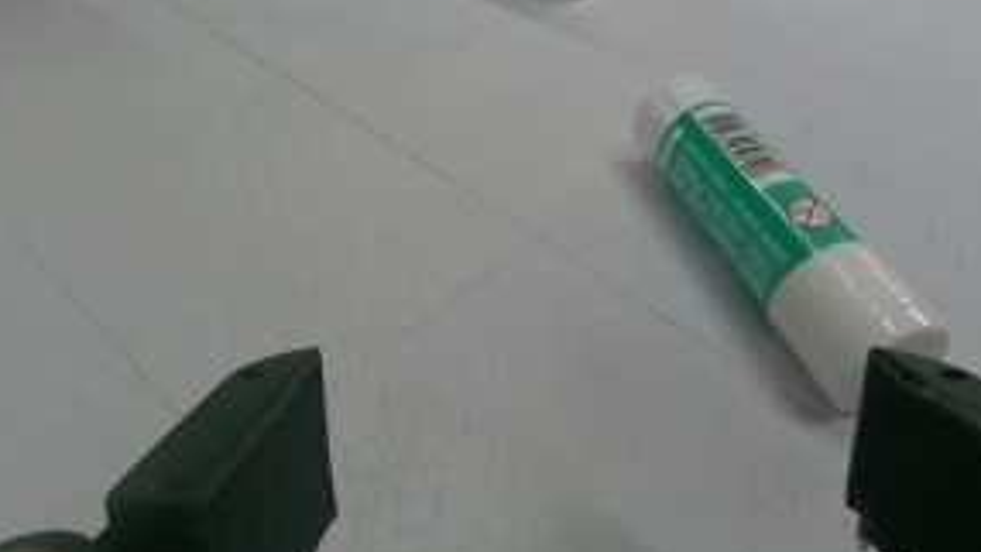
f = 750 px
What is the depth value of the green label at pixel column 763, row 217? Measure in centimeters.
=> The green label at pixel column 763, row 217 sits about 16.5cm away.
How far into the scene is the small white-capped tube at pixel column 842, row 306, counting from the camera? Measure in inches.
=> Around 5.8in.
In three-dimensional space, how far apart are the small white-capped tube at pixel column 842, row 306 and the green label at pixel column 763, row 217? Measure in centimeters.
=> Roughly 2.9cm.
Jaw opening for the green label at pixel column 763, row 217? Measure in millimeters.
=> It measures about 22mm.
